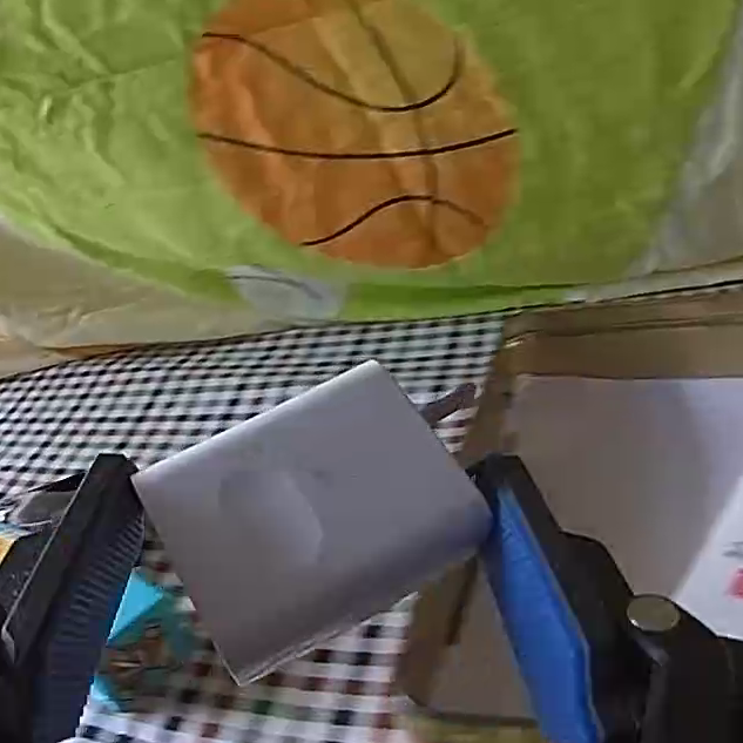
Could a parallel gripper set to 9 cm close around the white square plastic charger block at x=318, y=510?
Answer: Yes
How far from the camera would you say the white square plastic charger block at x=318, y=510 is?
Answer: 4.1 in
